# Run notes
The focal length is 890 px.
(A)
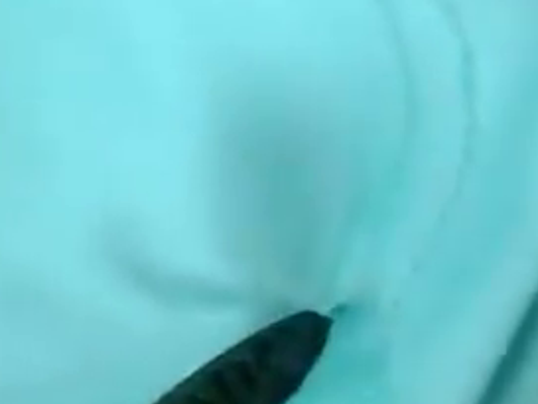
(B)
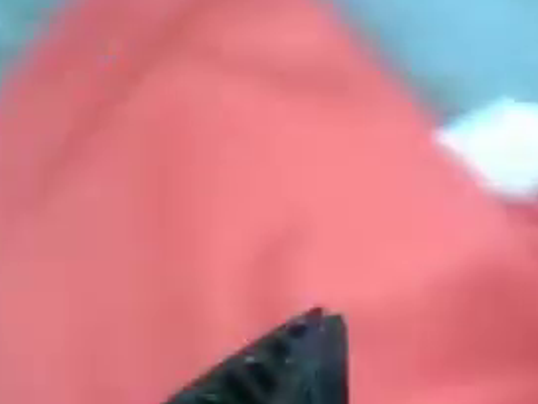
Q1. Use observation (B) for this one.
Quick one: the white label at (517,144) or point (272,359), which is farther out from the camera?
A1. the white label at (517,144)

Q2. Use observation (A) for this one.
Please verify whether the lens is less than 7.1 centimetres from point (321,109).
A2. no

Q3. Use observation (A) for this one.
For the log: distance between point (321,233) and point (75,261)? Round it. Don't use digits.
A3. three centimetres

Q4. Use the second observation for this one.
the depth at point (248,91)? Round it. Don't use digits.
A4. seventeen centimetres

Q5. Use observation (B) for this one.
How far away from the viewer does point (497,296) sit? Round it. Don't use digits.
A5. eighteen centimetres

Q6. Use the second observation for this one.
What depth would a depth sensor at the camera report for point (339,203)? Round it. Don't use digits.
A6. eighteen centimetres

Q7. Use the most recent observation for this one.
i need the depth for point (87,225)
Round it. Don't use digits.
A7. nineteen centimetres

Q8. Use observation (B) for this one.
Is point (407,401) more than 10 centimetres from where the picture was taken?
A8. yes

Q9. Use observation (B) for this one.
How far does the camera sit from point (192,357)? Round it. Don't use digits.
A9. twenty centimetres

